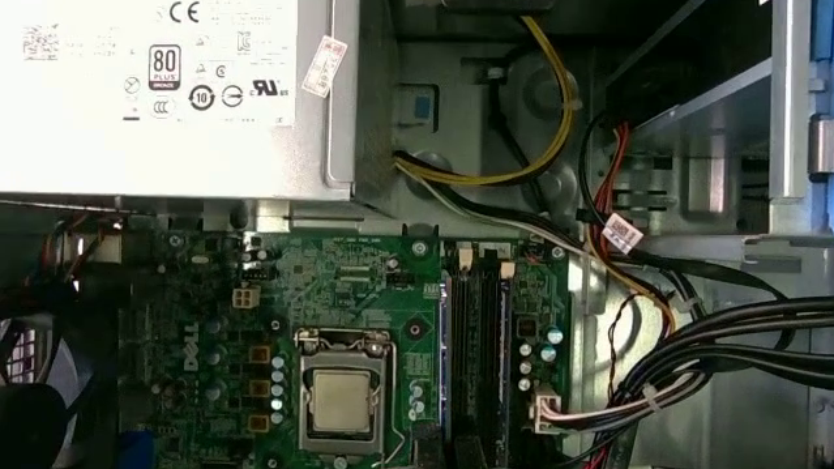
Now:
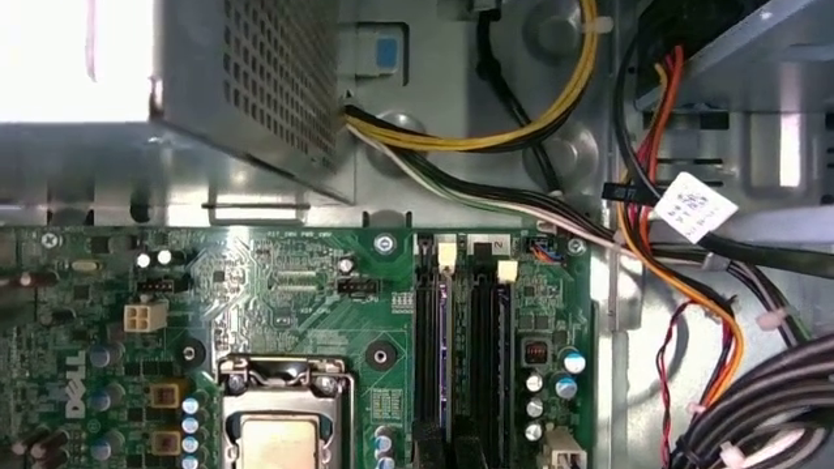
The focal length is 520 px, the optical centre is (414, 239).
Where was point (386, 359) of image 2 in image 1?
[419, 332]
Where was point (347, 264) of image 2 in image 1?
[394, 262]
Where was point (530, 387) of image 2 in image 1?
[522, 352]
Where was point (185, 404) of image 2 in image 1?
[274, 361]
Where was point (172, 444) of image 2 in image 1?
[264, 389]
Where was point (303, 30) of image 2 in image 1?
[382, 115]
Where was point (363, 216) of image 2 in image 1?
[403, 227]
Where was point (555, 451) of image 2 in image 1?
[538, 396]
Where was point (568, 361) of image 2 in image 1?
[550, 335]
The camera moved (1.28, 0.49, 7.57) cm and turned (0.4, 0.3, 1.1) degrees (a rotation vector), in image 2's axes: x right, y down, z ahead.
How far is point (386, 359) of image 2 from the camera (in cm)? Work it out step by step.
Same point in image 1: (419, 332)
Lens distortion: small
With the camera's turn undone = (419, 332) rotated by (-0.4, -0.3, -1.1) degrees = (418, 336)
Parallax in x = 418 - 386 = 32 px
Pixels from centre = 418 - 414 = 4 px
Depth = (focal length · move right - pixels from centre · move ahead) / parallax = (520 · 1.28 - 4 · 7.57) / 32 = (665.6 - 30.28) / 32 = 635.32 / 32 = 19.9 cm
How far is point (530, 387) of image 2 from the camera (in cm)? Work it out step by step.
Same point in image 1: (522, 352)
Lens distortion: small
With the camera's turn undone = (522, 352) rotated by (-0.4, -0.3, -1.1) degrees = (522, 354)
Parallax in y = 354 - 387 = -33 px
Pixels from centre = 354 - 239 = 115 px
Depth = (focal length · move down - pixels from centre · move ahead) / parallax = (520 · 0.49 - 115 · 7.57) / (-33) = (254.8 - 870.55) / (-33) = -615.75 / (-33) = 18.7 cm
